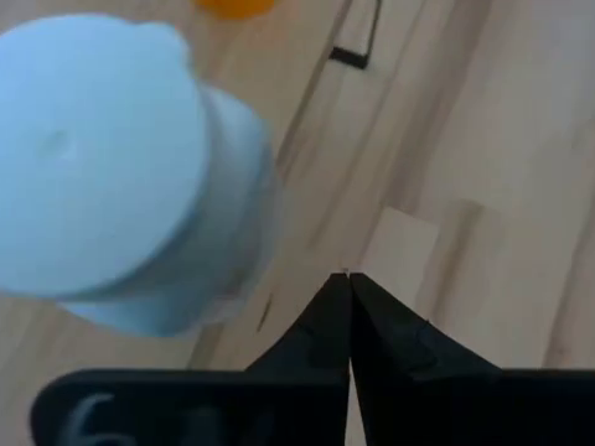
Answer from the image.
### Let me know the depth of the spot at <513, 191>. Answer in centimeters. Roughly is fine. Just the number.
28

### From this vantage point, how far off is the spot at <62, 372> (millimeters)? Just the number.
131

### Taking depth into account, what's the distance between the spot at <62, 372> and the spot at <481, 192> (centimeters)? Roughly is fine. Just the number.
26

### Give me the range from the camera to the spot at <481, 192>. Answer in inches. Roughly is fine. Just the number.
11

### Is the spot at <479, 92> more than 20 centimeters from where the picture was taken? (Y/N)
Y

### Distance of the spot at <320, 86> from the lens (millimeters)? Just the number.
300

